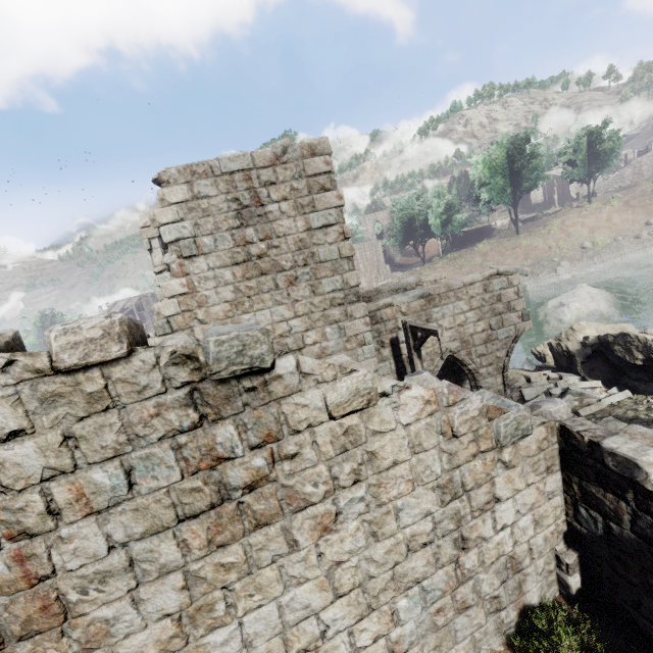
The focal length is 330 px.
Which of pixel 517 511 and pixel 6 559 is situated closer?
pixel 6 559

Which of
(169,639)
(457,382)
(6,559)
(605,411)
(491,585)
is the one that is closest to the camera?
(6,559)

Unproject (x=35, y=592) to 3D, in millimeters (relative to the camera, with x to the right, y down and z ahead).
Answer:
(-2793, 2549, 3131)

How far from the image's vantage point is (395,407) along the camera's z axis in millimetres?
4270

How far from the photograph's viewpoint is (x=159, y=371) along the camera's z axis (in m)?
3.29

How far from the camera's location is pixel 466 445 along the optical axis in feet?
15.6

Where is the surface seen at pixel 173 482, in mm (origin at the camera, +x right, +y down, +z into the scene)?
(-1605, 1637, 3436)

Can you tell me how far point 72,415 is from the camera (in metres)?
3.09

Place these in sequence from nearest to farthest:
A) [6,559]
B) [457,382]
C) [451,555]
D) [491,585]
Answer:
[6,559] < [451,555] < [491,585] < [457,382]

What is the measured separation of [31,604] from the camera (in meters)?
3.13

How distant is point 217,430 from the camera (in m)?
3.53

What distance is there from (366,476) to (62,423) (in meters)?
3.37

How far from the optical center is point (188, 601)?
3.61 meters

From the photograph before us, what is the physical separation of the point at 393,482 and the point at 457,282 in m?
7.81

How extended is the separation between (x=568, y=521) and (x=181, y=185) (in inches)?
407

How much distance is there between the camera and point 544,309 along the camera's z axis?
26562mm

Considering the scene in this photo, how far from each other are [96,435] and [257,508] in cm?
187

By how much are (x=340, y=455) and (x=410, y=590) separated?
245cm

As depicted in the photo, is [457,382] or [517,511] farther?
[457,382]

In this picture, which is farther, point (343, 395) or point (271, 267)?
point (271, 267)

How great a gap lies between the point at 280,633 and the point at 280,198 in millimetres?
8053

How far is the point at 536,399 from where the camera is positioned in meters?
11.7

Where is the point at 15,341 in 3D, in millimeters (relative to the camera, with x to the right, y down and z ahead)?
(-3251, 155, 3416)
